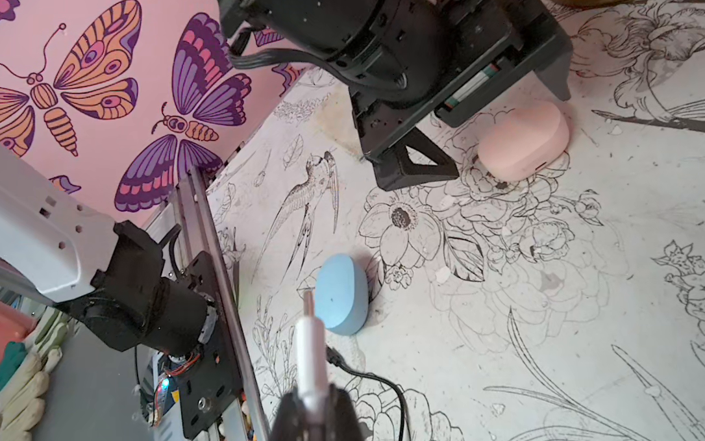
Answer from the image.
By how much does the camera's distance to the point at (273, 240) exceed its distance to the point at (356, 341), in millimeters?
125 millimetres

nearer the camera? the point at (60, 416) or the point at (686, 15)
The point at (686, 15)

How far back from the lens is the point at (517, 385), in millimeters?
270 millimetres

Estimate the real-world distance between the point at (356, 341) and the point at (273, 240). In millimeters, please.
168 millimetres

What's the depth of the point at (332, 55) in this frame, in millimeters?
203 millimetres

